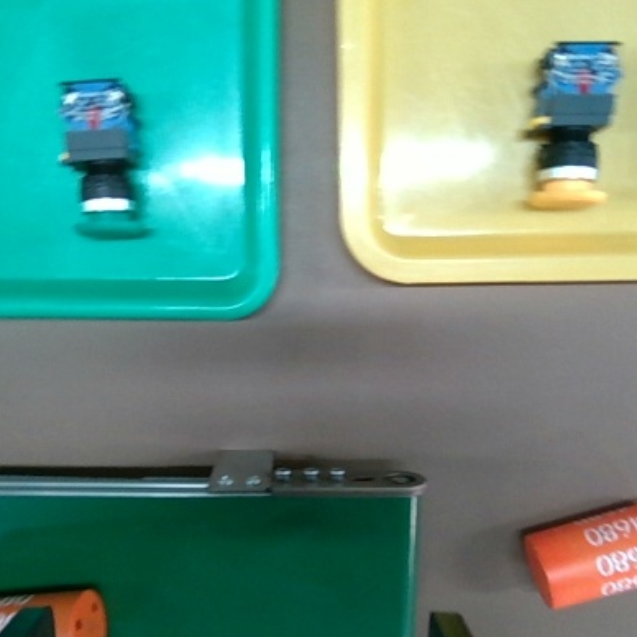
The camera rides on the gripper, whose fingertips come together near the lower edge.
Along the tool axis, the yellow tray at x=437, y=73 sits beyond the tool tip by 20.6 cm.
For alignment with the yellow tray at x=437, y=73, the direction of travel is right.
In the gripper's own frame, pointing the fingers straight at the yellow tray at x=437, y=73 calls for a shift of 9.3 cm to the right and 21.4 cm up.
